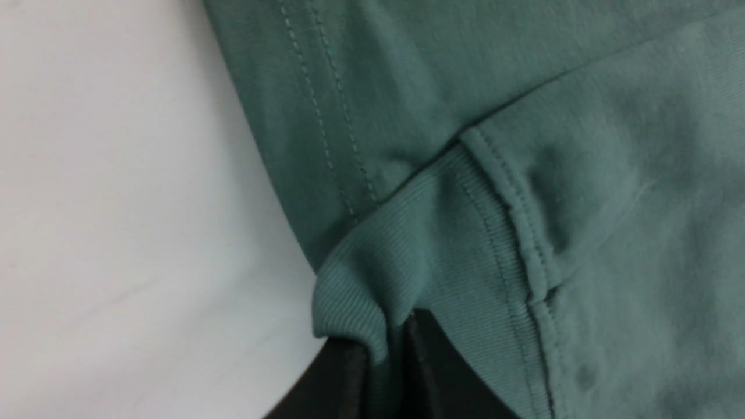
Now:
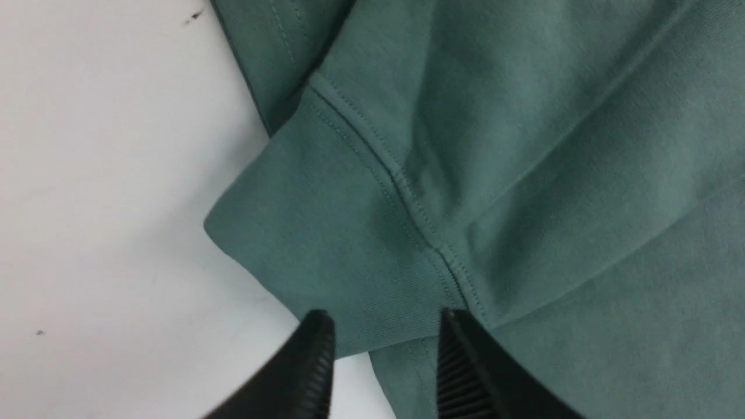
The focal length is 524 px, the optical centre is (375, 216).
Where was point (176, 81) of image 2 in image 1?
out of view
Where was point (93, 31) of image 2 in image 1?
out of view
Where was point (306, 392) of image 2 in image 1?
on the gripper
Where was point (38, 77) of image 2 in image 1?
out of view
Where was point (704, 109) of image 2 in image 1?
out of view
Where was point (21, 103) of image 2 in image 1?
out of view
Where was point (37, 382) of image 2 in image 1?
out of view
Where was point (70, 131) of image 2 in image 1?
out of view
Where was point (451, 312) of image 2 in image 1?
on the gripper
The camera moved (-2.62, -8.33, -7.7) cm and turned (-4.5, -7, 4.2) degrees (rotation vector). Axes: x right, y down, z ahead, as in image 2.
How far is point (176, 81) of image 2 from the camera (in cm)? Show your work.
Match in image 1: out of view, so can't triangulate
Depth by eye ≈ 16.5 cm
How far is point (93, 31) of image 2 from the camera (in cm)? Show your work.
Match in image 1: out of view, so can't triangulate
Depth by eye ≈ 16.2 cm
